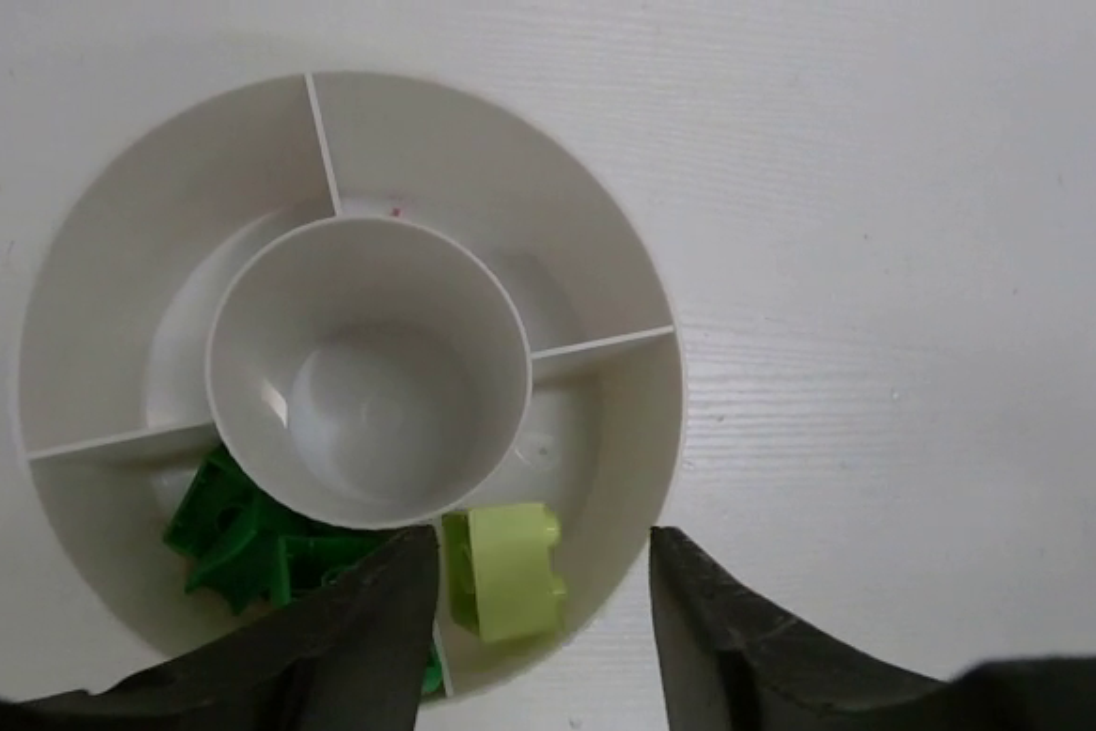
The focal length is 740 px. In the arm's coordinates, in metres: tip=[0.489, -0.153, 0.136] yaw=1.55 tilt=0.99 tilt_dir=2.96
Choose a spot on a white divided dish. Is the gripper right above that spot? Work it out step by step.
White divided dish: pixel (196, 277)
Where the gripper would land: (515, 538)
Gap right in the picture ≈ -0.089 m
Gap up in the picture ≈ 0.079 m
Picture right, in the arm's axes = (cos(yaw), sin(yaw)) = (cos(1.55), sin(1.55)) = (0.021, 1.000)
Picture up, in the arm's axes = (-sin(yaw), cos(yaw)) = (-1.000, 0.021)
Move = gap right × picture right + gap up × picture up = -0.089 × (0.021, 1.000) + 0.079 × (-1.000, 0.021) = (-0.081, -0.087) m
Target = tip + move = (0.489, -0.153) + (-0.081, -0.087) = (0.408, -0.240) m
Distance to move = √((-0.081)² + (-0.087)²) = 0.119 m
Lined up (within 0.02 m)? 0.119 ≥ 0.02, so no
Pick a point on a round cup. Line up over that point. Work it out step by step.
Round cup: pixel (371, 380)
Where the gripper would land: (515, 538)
Gap right in the picture ≈ -0.037 m
Gap up in the picture ≈ 0.049 m
Picture right, in the arm's axes = (cos(yaw), sin(yaw)) = (cos(1.55), sin(1.55)) = (0.021, 1.000)
Picture up, in the arm's axes = (-sin(yaw), cos(yaw)) = (-1.000, 0.021)
Move = gap right × picture right + gap up × picture up = -0.037 × (0.021, 1.000) + 0.049 × (-1.000, 0.021) = (-0.050, -0.036) m
Target = tip + move = (0.489, -0.153) + (-0.050, -0.036) = (0.439, -0.189) m
Distance to move = √((-0.050)² + (-0.036)²) = 0.062 m
Lined up already (within 0.02 m)? 0.062 ≥ 0.02, so no
